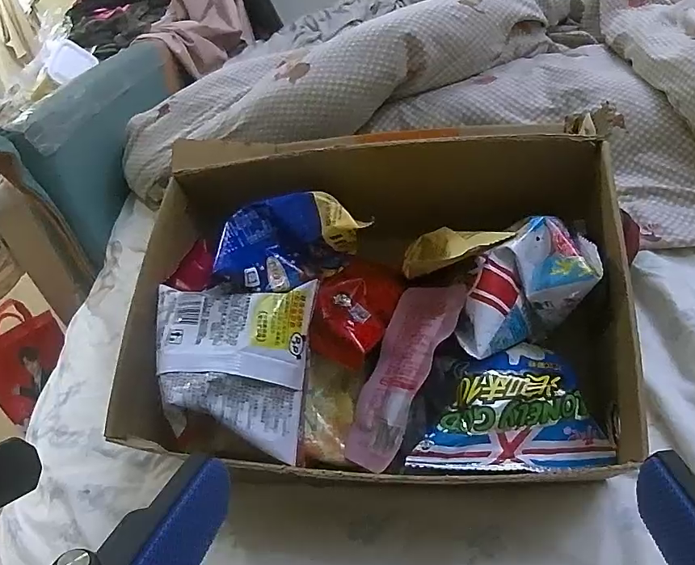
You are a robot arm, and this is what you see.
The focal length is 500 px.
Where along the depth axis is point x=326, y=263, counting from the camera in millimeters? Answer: Maybe 288 mm.
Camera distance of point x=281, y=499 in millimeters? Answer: Point x=281, y=499 sits about 294 mm away.
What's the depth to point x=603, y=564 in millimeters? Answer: It's about 204 mm away.
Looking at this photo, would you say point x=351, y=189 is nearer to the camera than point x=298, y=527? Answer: no
